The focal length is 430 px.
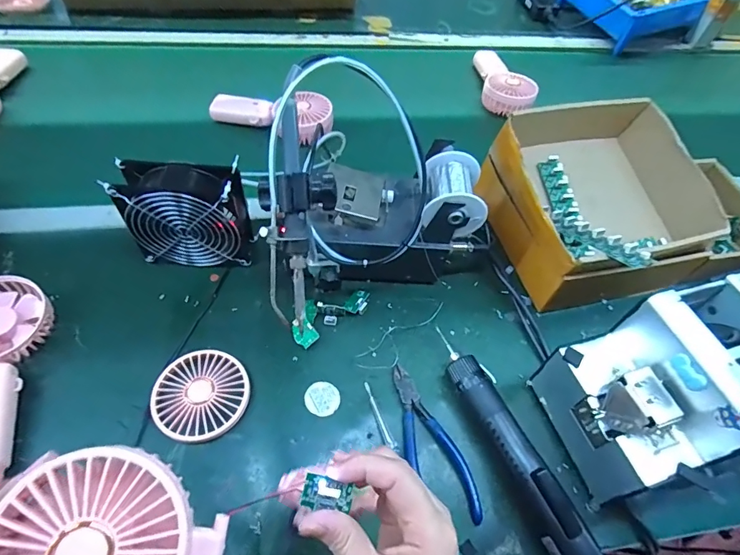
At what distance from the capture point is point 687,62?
0.971 meters

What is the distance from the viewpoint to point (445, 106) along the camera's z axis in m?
0.867

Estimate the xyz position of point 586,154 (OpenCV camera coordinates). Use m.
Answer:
(0.287, -0.162, 0.574)

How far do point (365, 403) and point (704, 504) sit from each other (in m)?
0.335

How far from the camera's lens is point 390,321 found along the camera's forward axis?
0.488 m

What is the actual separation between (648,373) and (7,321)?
1.950 feet

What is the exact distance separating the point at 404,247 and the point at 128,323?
11.94 inches

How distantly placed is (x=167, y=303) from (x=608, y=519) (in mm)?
488

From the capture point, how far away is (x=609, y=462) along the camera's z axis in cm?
36.5

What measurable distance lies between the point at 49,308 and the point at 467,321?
17.28 inches

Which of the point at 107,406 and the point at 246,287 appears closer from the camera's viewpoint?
the point at 107,406

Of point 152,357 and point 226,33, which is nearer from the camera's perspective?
point 152,357

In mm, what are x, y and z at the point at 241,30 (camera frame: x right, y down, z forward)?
(-244, -470, 824)

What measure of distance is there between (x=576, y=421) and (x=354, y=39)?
76.0 cm

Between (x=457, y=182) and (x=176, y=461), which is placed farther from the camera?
(x=457, y=182)

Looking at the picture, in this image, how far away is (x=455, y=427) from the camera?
1.421 feet

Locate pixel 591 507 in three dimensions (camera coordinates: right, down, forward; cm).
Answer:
(20.3, 21.1, 39.7)

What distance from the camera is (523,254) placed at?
1.708 ft

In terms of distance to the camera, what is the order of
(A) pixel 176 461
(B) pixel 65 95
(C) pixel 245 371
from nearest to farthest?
(A) pixel 176 461 < (C) pixel 245 371 < (B) pixel 65 95

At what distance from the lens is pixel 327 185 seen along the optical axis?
1.173 feet

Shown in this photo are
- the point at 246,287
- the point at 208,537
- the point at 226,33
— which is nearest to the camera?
the point at 208,537

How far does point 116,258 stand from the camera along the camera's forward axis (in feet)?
1.673

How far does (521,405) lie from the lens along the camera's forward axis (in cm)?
45.8
